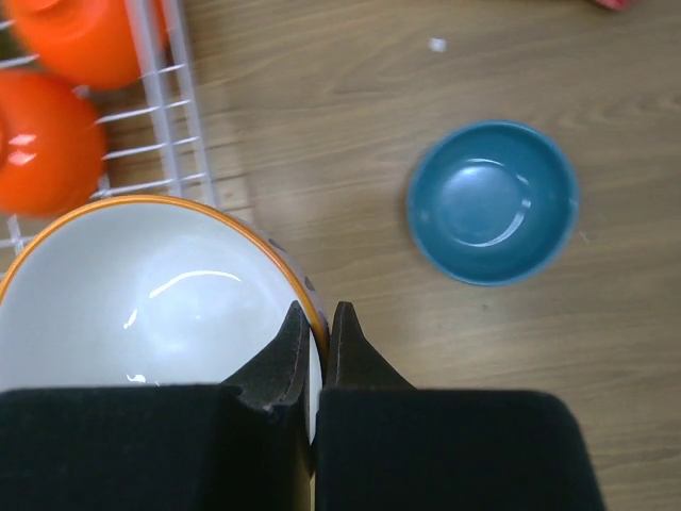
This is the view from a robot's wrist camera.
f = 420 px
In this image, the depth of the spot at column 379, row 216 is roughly 34.5 centimetres.
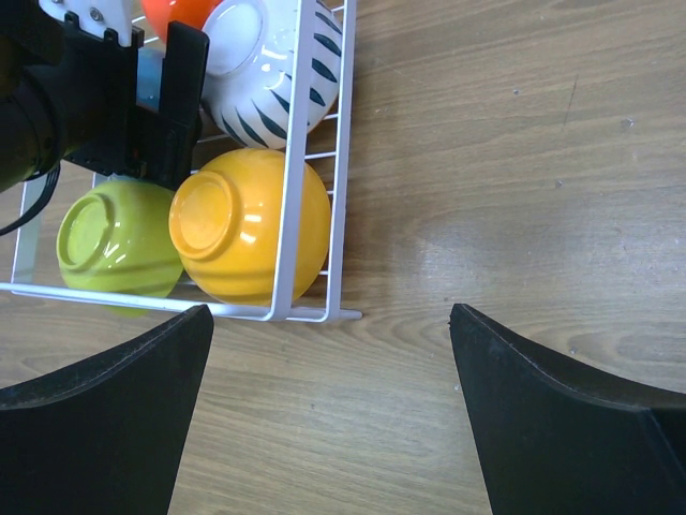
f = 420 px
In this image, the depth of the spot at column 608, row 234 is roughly 23.6 centimetres.
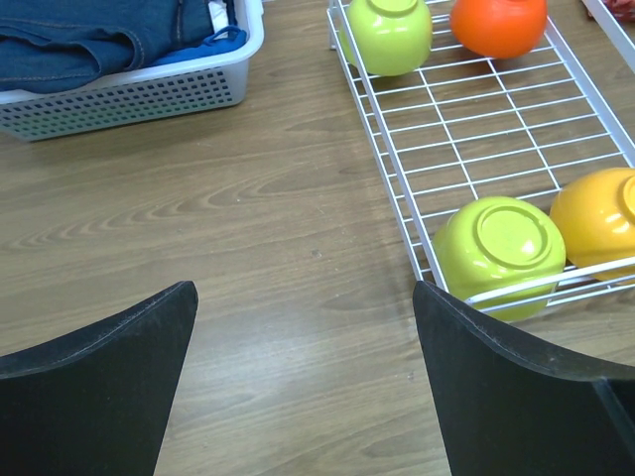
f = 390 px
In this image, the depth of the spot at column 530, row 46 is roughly 44.7 centimetres.
